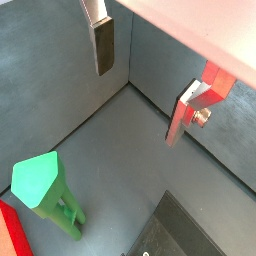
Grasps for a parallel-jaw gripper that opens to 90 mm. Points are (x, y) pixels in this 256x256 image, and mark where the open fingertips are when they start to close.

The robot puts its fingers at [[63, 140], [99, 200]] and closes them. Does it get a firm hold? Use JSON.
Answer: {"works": false, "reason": "slips"}

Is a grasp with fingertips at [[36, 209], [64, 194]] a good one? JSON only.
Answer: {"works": false, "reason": "too_narrow"}

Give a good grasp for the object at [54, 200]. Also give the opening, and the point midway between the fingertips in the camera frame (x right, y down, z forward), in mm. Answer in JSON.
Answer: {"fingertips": [[25, 226], [73, 160]], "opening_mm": 65, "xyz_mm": [-77, 49, 165]}

